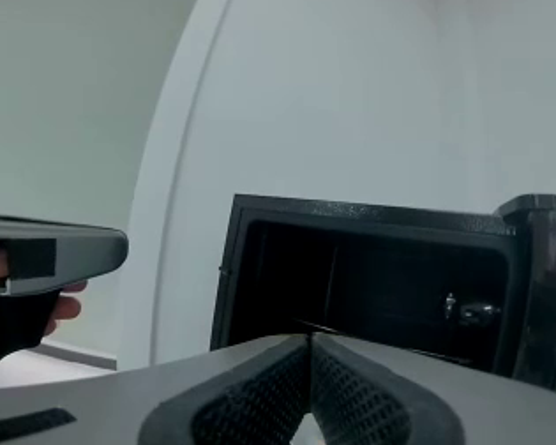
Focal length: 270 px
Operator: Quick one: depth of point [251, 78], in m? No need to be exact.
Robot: Approximately 0.75 m
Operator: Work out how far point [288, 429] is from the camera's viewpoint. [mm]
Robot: Approximately 96 mm
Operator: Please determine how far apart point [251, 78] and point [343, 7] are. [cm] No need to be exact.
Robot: Approximately 51 cm
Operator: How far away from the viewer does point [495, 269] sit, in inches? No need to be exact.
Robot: Approximately 9 in
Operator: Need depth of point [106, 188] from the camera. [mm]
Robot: Approximately 847 mm
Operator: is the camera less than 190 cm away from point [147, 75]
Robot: Yes
